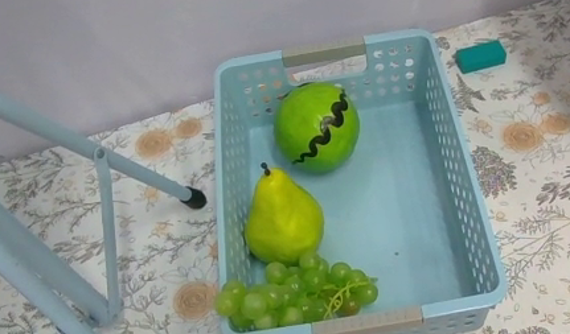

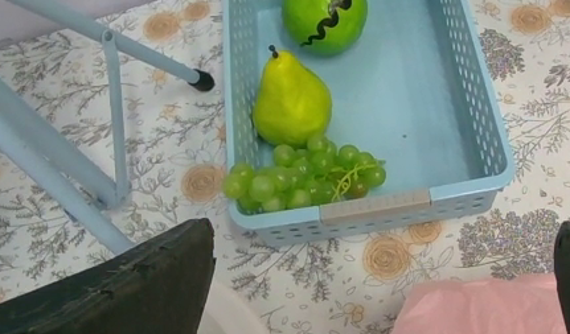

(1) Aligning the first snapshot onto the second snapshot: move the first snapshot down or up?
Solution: Up.
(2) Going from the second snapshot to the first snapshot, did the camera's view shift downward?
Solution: No.
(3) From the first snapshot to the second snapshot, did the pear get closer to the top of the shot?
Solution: Yes.
